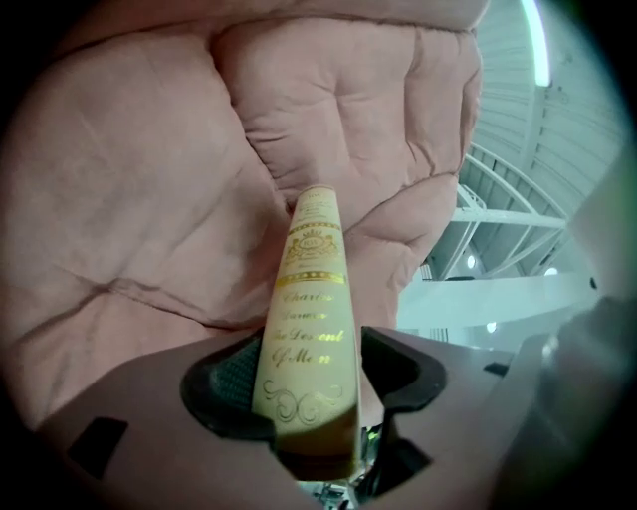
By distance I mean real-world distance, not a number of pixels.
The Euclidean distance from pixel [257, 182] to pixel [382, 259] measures 10.2 inches.
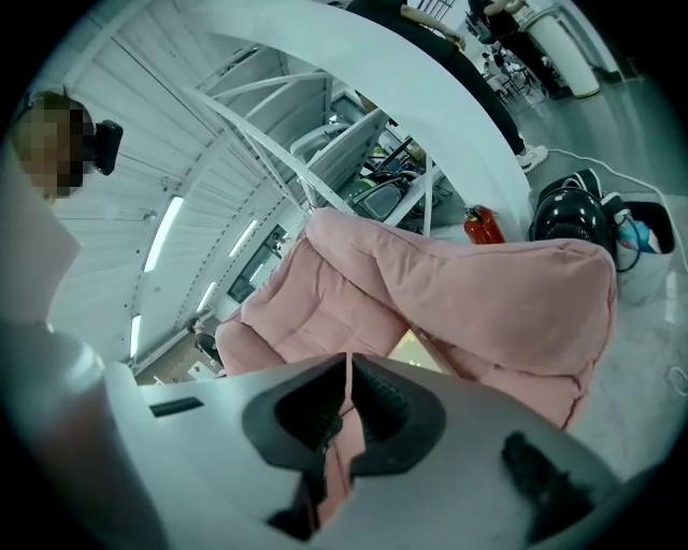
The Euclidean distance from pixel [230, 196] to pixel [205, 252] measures 66.2 inches.
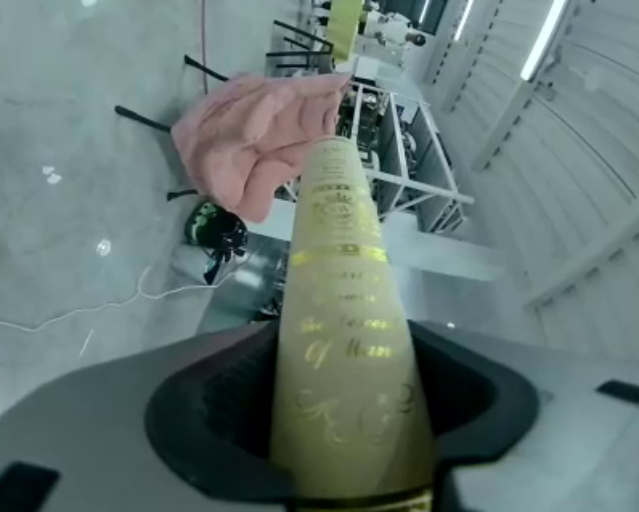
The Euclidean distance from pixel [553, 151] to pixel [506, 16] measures 105.5 inches.
